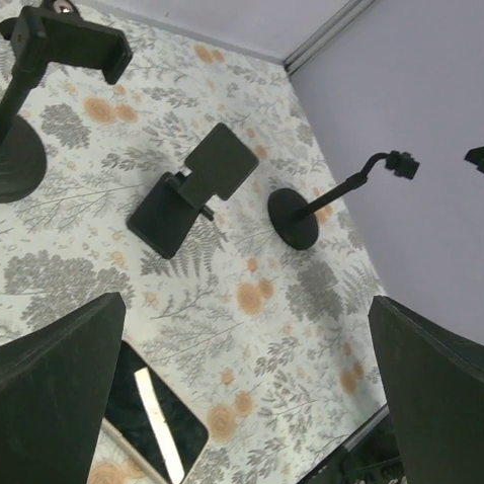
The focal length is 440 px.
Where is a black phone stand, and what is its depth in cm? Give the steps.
Pixel: (221, 161)
Edge pixels: (144, 240), (241, 143)
Apparent size = √((241 − 144)² + (240 − 143)²) = 137 px
Real size ≈ 16.3 cm
Depth = focal length × real size / apparent size = 440 × 16.3 / 137 = 52.4 cm
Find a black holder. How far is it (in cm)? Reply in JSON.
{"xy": [292, 212], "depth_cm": 74.0}
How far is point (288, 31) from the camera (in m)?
0.914
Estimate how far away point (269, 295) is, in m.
0.635
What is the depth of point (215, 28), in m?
0.814
